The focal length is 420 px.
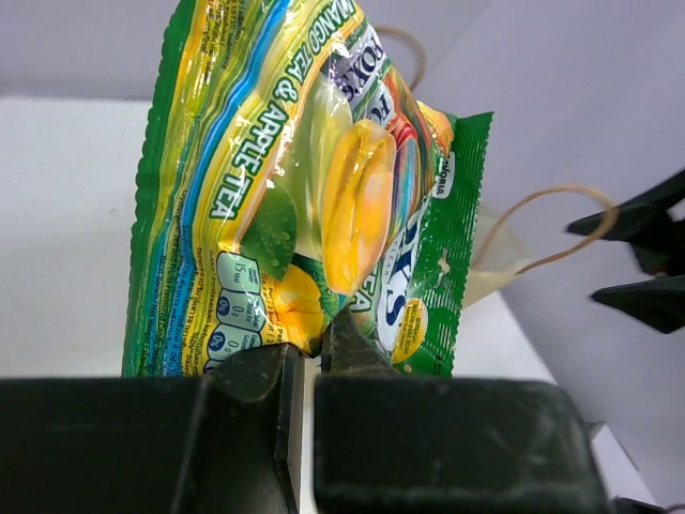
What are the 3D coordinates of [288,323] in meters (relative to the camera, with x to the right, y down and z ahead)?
(-0.011, 0.014, 0.096)

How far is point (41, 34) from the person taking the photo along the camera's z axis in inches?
18.22

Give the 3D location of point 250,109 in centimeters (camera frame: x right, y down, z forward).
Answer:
(-1.8, -3.3, 9.0)

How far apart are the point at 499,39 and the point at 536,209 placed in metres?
0.312

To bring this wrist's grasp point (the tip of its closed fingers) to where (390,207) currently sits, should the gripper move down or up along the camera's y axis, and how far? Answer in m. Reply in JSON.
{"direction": "up", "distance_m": 0.032}

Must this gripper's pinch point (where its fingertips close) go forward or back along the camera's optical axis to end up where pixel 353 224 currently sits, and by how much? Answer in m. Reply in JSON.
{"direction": "back", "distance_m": 0.042}

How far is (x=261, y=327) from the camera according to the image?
3.50 inches

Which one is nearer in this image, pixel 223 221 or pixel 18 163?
pixel 223 221

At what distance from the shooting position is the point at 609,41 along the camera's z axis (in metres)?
0.625

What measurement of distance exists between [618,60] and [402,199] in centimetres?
69.5

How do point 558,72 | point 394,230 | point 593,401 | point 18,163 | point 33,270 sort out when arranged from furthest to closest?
point 593,401 → point 558,72 → point 18,163 → point 33,270 → point 394,230

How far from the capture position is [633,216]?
0.397 metres

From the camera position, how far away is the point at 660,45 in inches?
23.01

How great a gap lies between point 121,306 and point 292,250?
41.3 centimetres

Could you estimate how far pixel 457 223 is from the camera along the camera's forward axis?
0.594 ft

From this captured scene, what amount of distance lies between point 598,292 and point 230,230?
1.237ft

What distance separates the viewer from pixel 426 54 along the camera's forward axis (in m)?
0.799

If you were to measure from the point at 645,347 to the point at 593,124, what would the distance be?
370 mm

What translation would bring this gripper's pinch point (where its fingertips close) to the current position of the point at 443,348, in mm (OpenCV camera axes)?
(49, 18, 18)

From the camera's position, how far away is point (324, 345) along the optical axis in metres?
0.100

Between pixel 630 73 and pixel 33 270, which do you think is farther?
pixel 630 73

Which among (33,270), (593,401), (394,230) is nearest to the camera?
(394,230)

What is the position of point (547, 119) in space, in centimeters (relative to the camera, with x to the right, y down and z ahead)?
(36.5, -24.3, 71.3)

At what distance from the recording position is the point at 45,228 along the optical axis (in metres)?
0.442

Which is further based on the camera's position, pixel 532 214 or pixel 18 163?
pixel 532 214

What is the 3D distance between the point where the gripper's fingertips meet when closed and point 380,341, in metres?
0.024

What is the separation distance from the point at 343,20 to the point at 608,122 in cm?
70.6
